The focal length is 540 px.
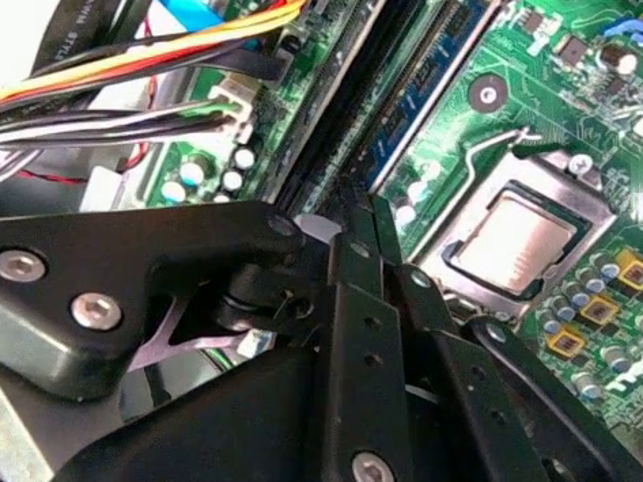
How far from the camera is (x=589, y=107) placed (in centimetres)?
16.5

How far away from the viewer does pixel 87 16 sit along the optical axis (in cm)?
10.9

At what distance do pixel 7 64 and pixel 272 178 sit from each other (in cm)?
10.3

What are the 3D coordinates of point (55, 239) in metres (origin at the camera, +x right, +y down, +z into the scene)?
(-0.041, 0.000, 0.082)

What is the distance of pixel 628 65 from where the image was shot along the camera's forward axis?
0.148 metres

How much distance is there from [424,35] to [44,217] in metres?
0.114

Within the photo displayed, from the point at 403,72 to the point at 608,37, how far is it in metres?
0.058

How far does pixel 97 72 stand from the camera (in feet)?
0.374

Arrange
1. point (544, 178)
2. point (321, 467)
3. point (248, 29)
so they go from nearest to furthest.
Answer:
point (321, 467), point (248, 29), point (544, 178)

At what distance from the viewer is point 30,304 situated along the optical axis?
69mm

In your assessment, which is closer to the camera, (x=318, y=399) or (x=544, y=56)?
(x=318, y=399)

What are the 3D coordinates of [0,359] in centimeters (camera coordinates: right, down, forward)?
(-4.3, 1.6, 7.1)

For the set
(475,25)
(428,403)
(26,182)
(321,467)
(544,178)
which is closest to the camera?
(321,467)

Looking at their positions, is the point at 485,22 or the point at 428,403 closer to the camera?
the point at 428,403

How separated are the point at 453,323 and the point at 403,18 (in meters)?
0.086

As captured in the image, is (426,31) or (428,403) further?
(426,31)

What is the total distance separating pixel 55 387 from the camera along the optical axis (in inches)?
2.78

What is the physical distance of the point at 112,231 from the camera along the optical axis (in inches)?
3.55

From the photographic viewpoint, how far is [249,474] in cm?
6.5

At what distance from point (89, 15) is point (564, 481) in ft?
0.423

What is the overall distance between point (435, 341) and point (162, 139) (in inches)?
3.26

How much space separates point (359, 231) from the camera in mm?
142

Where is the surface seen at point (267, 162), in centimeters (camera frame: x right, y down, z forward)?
(-1.7, -2.5, 17.0)
